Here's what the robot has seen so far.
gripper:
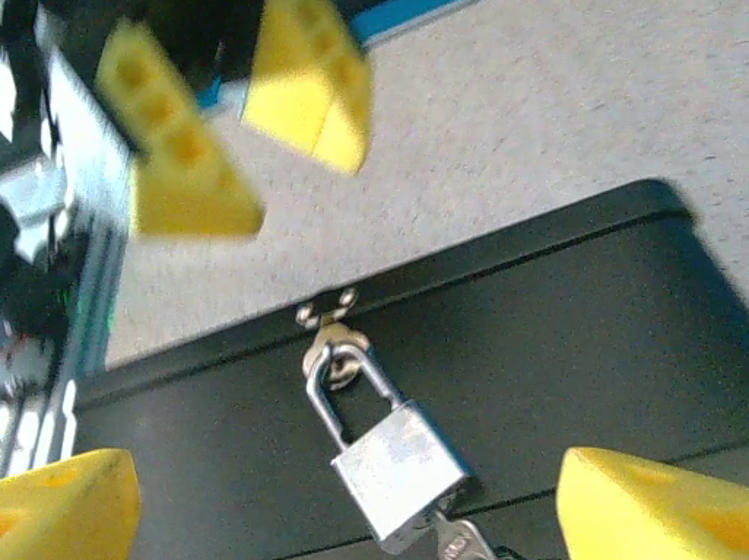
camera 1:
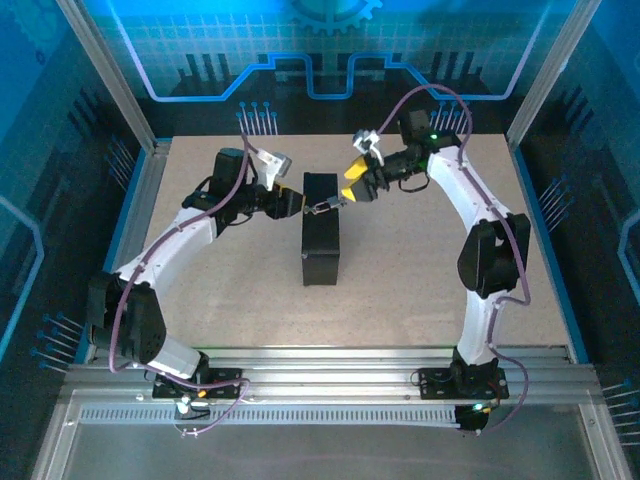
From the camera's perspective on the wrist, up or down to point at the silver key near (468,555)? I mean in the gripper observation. down
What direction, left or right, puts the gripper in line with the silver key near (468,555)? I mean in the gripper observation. right
